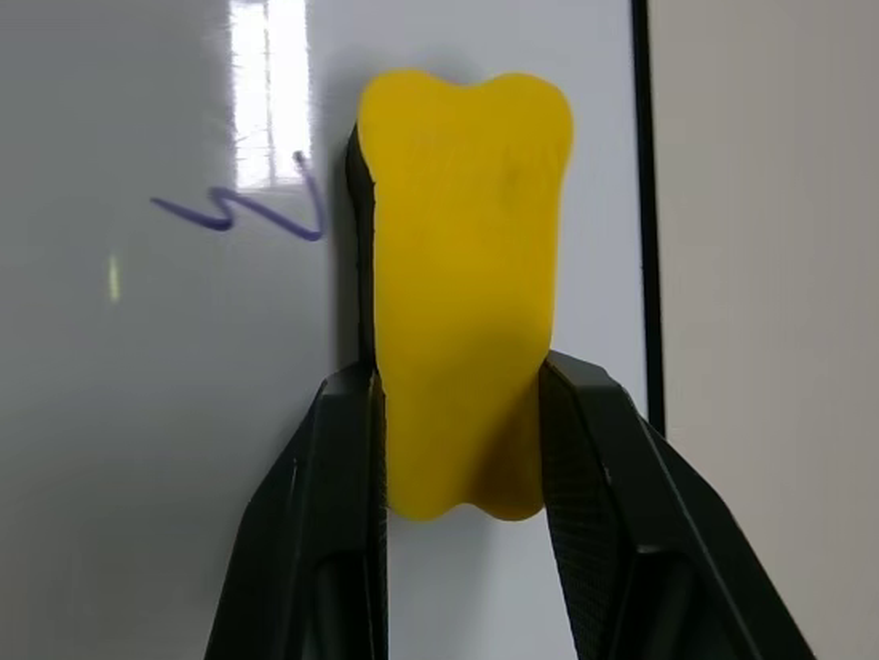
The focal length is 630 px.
- Measured side to side, is the eraser larger than 50 mm?
- Nope
- Need to know how long the eraser is before moving on. (in mm)
- 61 mm
- From where this photo was taken, how far away is the eraser? (in mm)
- 92 mm
